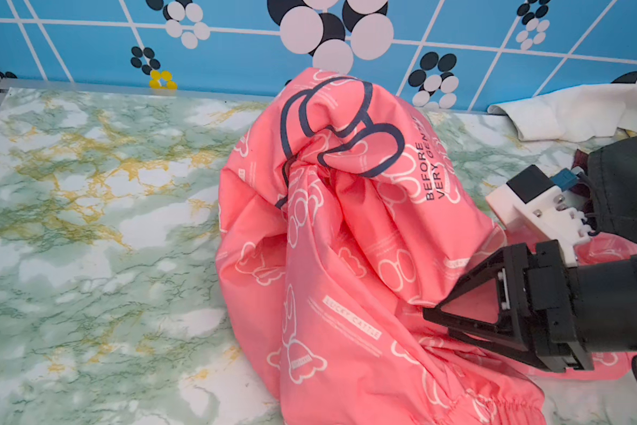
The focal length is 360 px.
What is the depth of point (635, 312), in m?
0.217
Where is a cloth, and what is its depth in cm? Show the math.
Location: (576, 113)
Edge pixels: (593, 85), (599, 136)
Size in the image = sqrt((599 - 593)^2 + (136 - 85)^2) = 51 px
True size ≈ 7.2 cm
Depth = focal length * true size / size in the image = 360 * 7.2 / 51 = 50.8 cm
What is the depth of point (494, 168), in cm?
46.6
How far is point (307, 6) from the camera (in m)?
0.439
